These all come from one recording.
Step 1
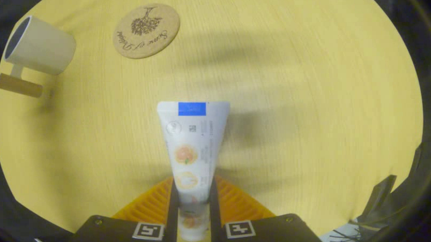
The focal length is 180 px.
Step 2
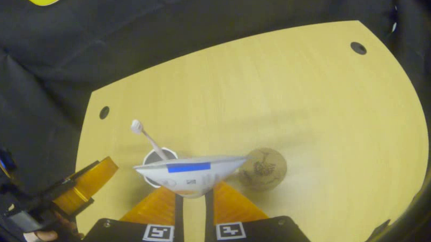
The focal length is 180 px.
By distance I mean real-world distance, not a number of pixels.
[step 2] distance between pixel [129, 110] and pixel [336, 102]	20.8 inches
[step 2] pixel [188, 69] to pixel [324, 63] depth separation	5.1 inches
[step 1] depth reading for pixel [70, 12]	7.6 inches
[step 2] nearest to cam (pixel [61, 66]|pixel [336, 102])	Pixel [336, 102]
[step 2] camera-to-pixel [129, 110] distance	18.7 inches
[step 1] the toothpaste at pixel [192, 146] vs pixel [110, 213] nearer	The toothpaste at pixel [192, 146]
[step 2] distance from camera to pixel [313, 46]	14.5 inches
